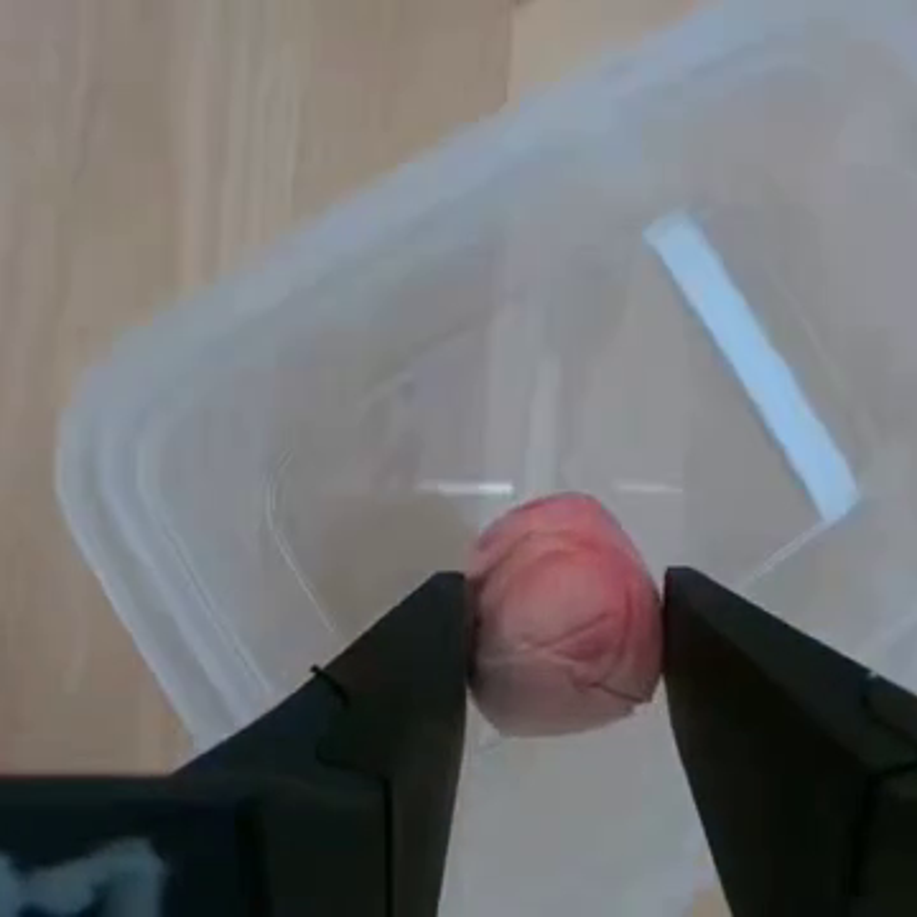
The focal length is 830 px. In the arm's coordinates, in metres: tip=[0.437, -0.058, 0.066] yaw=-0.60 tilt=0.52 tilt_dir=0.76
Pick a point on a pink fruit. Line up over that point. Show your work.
Pink fruit: pixel (566, 597)
Going straight down, the gripper lands at: (561, 602)
Error right in the image ≈ -0.002 m
Error up in the image ≈ 0.001 m
Image right, in the arm's axes = (cos(yaw), sin(yaw)) = (cos(-0.60), sin(-0.60)) = (0.825, -0.565)
Image up, in the arm's axes = (-sin(yaw), cos(yaw)) = (0.565, 0.825)
Move = error right · image right + error up · image up = -0.002 · (0.825, -0.565) + 0.001 · (0.565, 0.825) = (-0.001, 0.002) m
Target = tip + move = (0.437, -0.058) + (-0.001, 0.002) = (0.436, -0.056) m
Distance to move = √((-0.001)² + 0.002²) = 0.002 m
Lined up before the move (within 0.02 m)? 0.002 < 0.02, so yes
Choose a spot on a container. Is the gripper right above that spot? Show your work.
Container: pixel (714, 301)
Going straight down, the gripper lands at: (561, 602)
Error right in the image ≈ 0.052 m
Error up in the image ≈ 0.069 m
Image right, in the arm's axes = (cos(yaw), sin(yaw)) = (cos(-0.60), sin(-0.60)) = (0.825, -0.565)
Image up, in the arm's axes = (-sin(yaw), cos(yaw)) = (0.565, 0.825)
Move = error right · image right + error up · image up = 0.052 · (0.825, -0.565) + 0.069 · (0.565, 0.825) = (0.082, 0.028) m
Target = tip + move = (0.437, -0.058) + (0.082, 0.028) = (0.519, -0.030) m
Distance to move = √(0.082² + 0.028²) = 0.087 m
Lined up (within 0.02 m)? 0.087 ≥ 0.02, so no
